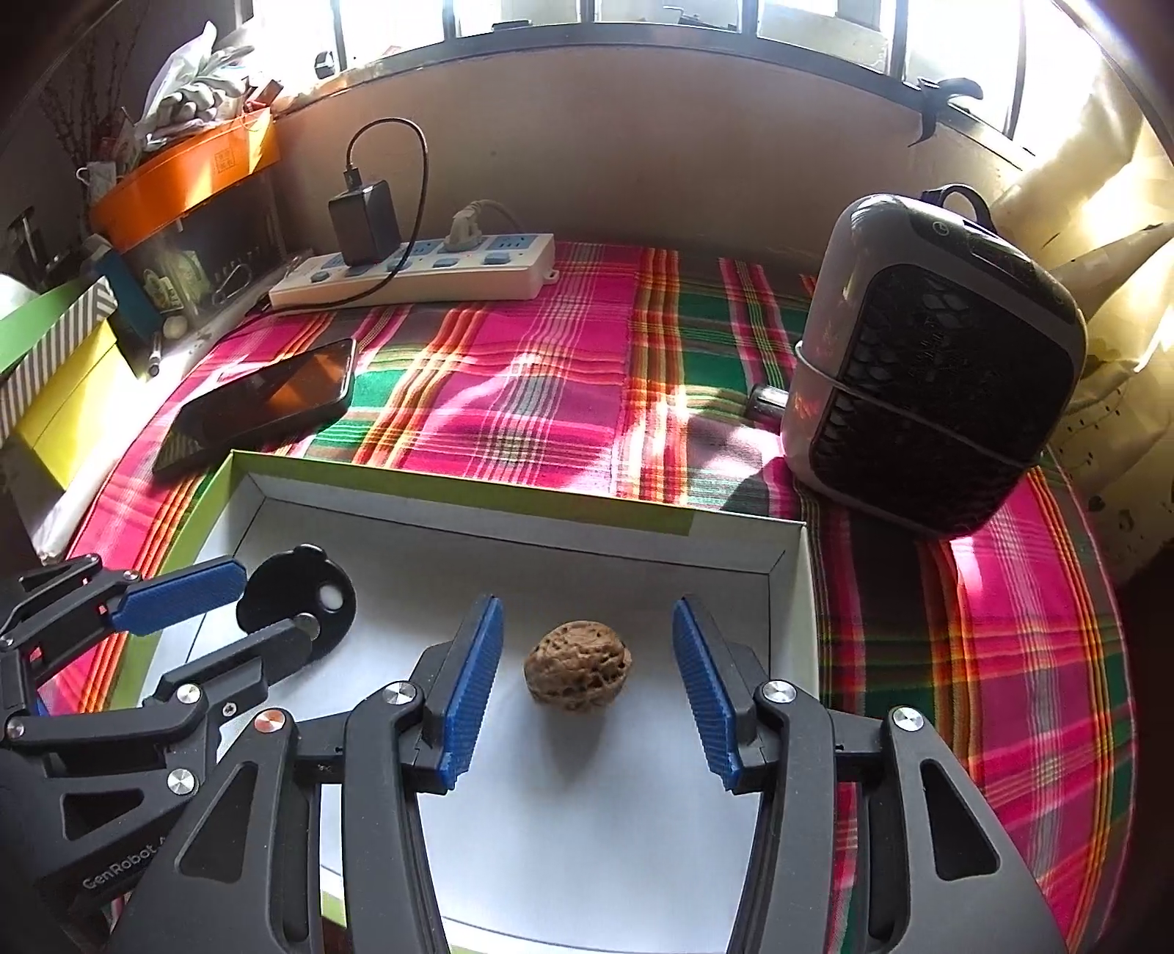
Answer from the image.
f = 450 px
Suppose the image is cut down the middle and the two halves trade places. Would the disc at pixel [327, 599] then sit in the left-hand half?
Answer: no
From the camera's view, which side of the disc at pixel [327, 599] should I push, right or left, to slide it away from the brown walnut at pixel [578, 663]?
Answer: right
